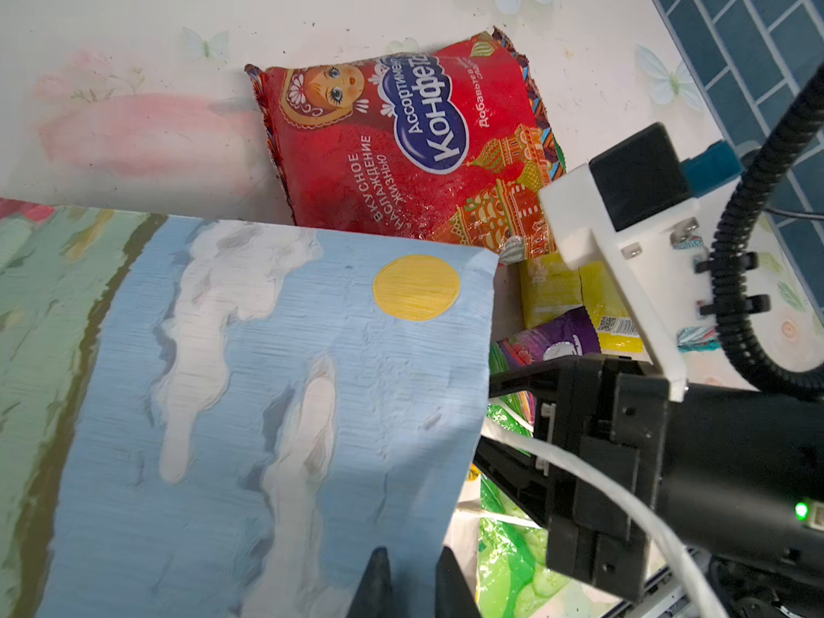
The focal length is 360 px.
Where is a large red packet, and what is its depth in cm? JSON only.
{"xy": [414, 146], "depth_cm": 27.5}
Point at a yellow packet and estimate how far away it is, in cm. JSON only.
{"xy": [558, 288], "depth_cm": 33.7}
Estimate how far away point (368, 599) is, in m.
0.073
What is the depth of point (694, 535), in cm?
12.1
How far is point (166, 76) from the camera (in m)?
0.318
